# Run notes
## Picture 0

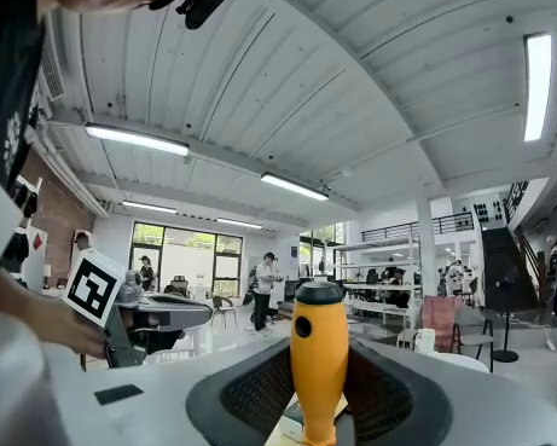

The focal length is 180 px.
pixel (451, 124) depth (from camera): 4.4 feet.
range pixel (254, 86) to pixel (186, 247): 18.6 feet.
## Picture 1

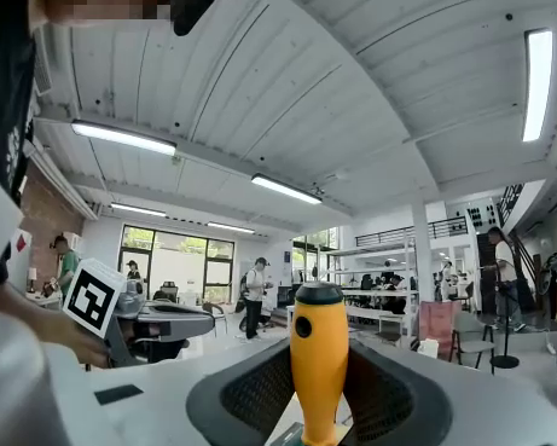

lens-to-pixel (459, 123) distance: 3.8 feet.
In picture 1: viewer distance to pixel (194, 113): 6.4 feet.
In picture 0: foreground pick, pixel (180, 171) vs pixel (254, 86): Pixel (254, 86).
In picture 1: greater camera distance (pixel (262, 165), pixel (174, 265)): Pixel (174, 265).
